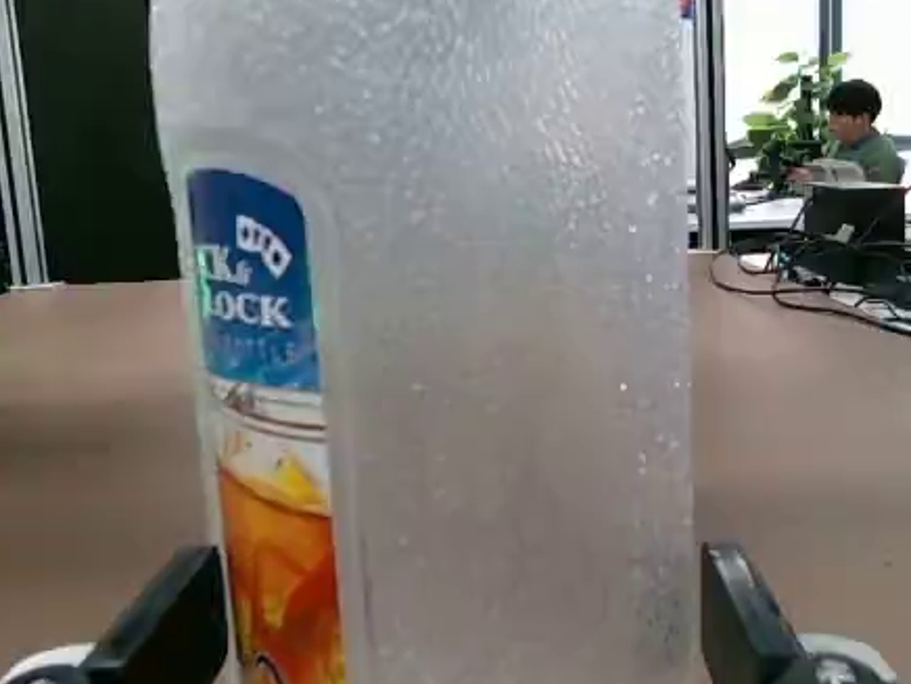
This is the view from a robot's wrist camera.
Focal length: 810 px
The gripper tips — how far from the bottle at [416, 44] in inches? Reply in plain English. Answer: Straight-line range from the fingertips to the bottle at [416, 44]: 3.8 in.
